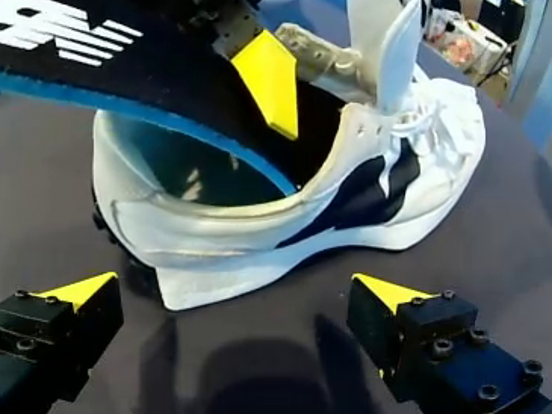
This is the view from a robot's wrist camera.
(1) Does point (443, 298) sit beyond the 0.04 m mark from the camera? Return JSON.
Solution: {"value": true}
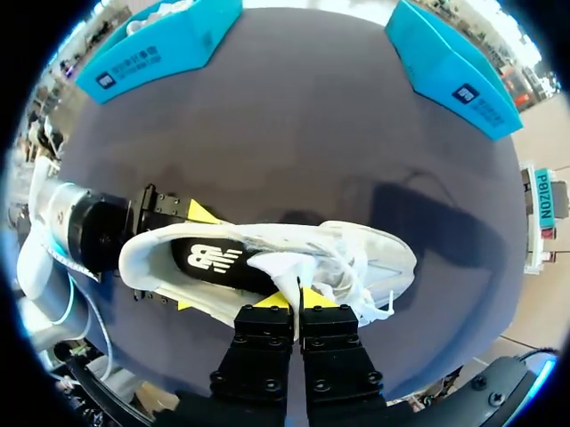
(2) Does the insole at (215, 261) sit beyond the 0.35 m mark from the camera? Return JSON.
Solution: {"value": false}
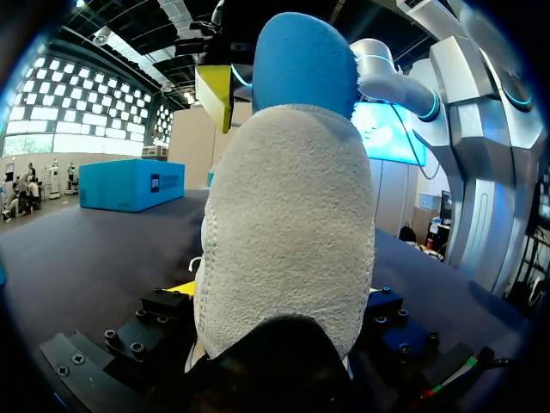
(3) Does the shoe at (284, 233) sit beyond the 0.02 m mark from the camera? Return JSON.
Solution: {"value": true}
